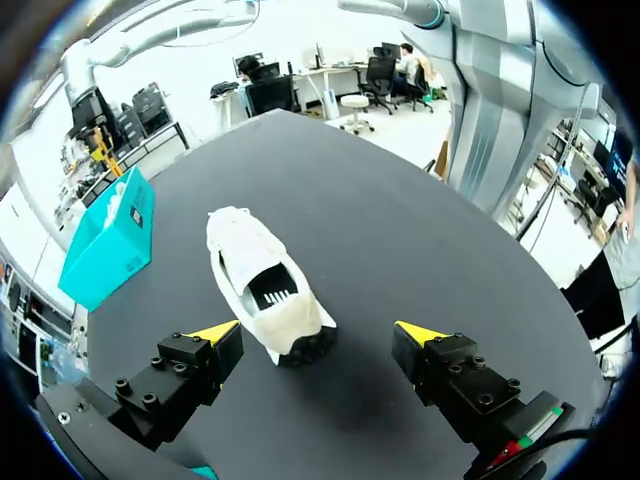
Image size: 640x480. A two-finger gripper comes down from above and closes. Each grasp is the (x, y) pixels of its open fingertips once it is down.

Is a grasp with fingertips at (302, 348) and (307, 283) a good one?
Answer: No

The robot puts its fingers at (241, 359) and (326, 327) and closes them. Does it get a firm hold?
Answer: No

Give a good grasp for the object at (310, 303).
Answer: [[243, 329], [324, 295]]

